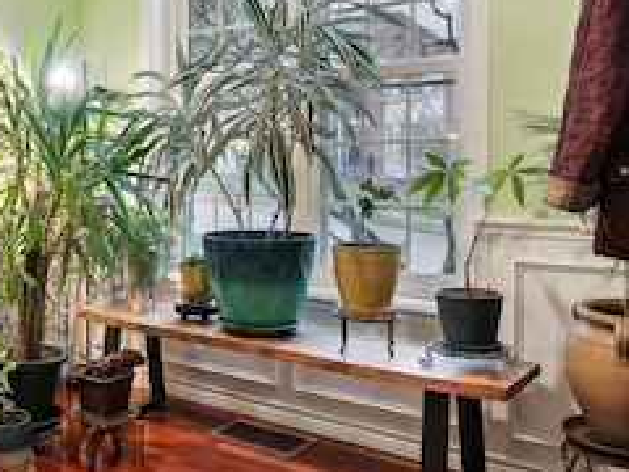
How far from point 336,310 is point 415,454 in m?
0.56

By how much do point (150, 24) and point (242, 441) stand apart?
6.01 feet

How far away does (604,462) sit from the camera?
2412mm

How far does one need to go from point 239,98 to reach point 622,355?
131 centimetres

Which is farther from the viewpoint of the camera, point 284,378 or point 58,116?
point 284,378

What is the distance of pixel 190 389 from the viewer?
137 inches

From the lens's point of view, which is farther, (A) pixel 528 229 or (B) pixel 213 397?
(B) pixel 213 397

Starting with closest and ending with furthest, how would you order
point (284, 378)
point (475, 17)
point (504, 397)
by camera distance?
point (504, 397)
point (475, 17)
point (284, 378)

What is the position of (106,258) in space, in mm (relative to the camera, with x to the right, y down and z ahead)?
(-731, 81, 2671)

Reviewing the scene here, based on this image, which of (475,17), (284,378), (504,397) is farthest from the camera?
(284,378)

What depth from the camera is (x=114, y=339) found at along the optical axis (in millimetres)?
3182

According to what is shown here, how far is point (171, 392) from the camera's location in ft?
11.6

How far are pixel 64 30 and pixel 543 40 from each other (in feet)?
6.99

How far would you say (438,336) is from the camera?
117 inches

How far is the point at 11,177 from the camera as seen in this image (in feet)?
9.10

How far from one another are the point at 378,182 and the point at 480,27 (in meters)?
0.68

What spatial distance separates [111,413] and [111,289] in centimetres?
68

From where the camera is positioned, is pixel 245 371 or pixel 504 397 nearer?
pixel 504 397

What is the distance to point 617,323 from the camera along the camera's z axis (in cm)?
234

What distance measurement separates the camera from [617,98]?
1644mm

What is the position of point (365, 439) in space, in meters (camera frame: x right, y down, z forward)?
(0.15, 0.74, 3.10)

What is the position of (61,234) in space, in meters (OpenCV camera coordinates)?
(-0.91, 0.00, 2.71)

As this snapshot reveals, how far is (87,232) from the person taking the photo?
272 cm
